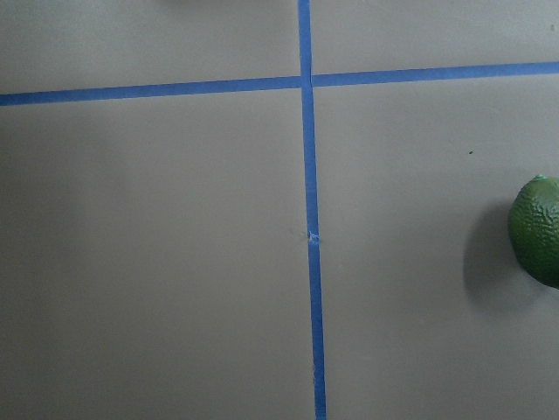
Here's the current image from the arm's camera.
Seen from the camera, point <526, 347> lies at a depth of 35.2 centimeters.
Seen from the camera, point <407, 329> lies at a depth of 35.5 centimeters.
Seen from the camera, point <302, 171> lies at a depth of 34.8 centimeters.
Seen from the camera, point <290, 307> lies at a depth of 35.7 centimeters.
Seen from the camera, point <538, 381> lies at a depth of 35.4 centimeters.
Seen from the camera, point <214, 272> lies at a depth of 35.7 centimeters.
